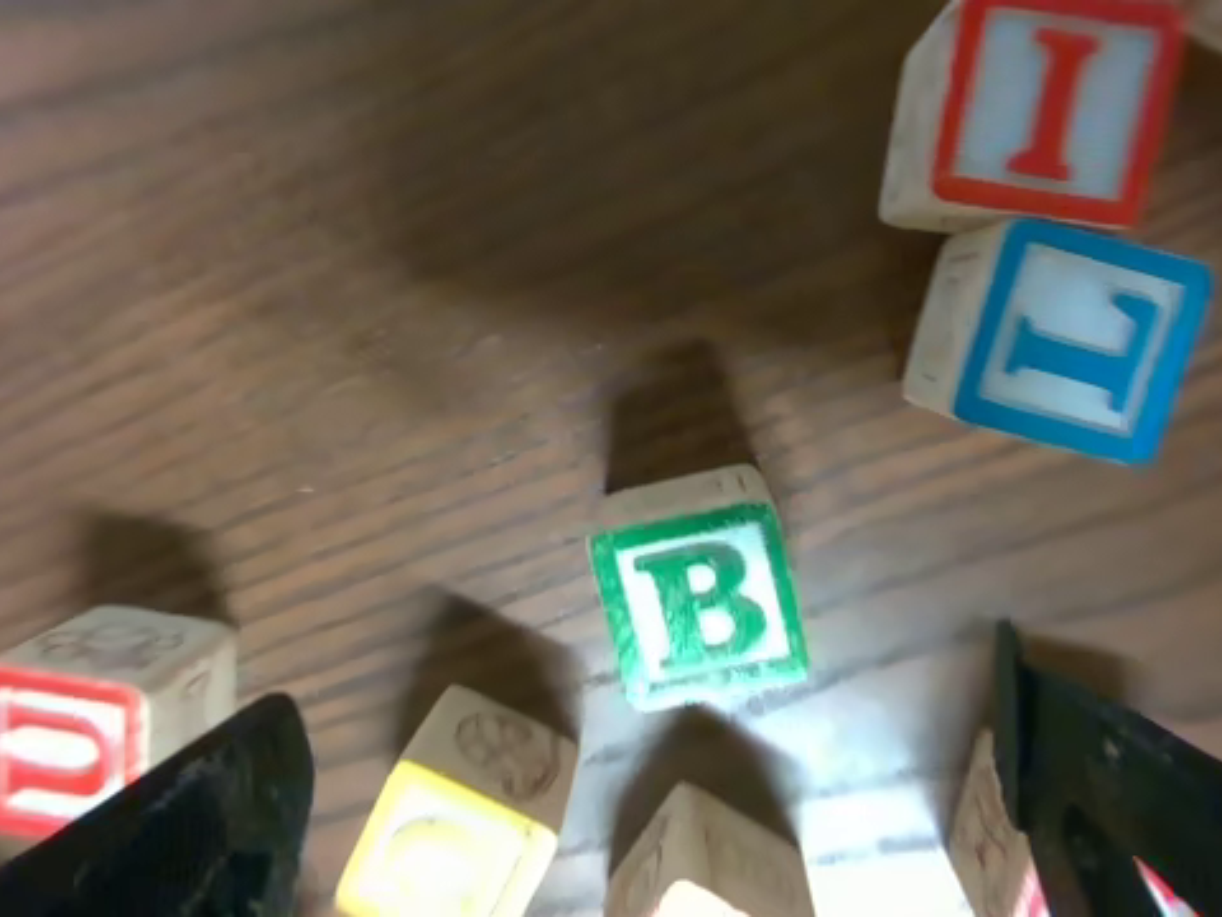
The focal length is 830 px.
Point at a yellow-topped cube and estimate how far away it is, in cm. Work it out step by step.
Pixel: (441, 829)
Opposite edges: (383, 790), (546, 868)
Size in the image = √((546 - 383)² + (868 - 790)²) = 181 px
True size ≈ 3.0 cm
Distance from the camera = focal length × true size / size in the image = 830 × 3.0 / 181 = 13.8 cm
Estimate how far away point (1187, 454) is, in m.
0.15
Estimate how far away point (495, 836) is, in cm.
13.7
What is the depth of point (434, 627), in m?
0.17
